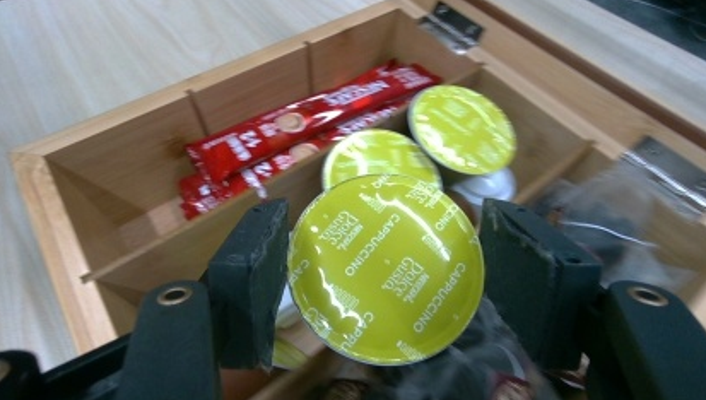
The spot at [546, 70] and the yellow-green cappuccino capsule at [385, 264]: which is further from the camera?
The spot at [546, 70].
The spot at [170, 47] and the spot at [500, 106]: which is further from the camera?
The spot at [170, 47].
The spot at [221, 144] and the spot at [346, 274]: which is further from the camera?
The spot at [221, 144].
